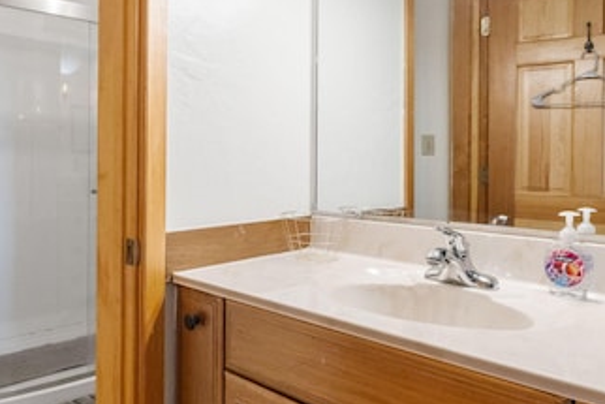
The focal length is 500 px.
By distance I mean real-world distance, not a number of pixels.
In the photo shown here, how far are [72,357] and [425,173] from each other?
79.8 inches

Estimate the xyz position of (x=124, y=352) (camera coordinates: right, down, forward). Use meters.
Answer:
(-0.40, 0.33, 1.07)

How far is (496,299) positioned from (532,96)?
1.69 ft

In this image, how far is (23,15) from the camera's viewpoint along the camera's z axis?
2253mm

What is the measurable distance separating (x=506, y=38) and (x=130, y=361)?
120 centimetres

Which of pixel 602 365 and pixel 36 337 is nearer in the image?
pixel 602 365

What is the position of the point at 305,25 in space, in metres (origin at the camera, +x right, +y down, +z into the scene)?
(-0.01, -0.54, 1.54)

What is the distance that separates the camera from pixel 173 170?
114 centimetres

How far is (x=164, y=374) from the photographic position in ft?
3.71

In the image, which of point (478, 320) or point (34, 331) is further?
point (34, 331)

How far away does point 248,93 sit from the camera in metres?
1.34

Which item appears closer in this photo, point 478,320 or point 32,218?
point 478,320

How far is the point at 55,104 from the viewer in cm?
254

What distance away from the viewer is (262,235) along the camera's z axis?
139cm

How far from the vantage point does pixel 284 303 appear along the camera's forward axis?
37.4 inches

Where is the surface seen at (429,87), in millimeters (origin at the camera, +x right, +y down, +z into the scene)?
(336, -325, 1490)

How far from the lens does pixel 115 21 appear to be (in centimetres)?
105

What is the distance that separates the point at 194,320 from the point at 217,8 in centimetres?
77

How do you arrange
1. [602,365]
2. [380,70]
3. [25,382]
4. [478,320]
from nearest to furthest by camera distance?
[602,365] < [478,320] < [380,70] < [25,382]

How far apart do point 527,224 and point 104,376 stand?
41.4 inches

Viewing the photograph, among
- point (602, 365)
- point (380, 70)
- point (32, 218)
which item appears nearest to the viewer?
point (602, 365)

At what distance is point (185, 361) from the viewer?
1.12 metres

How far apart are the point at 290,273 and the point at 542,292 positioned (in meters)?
0.53
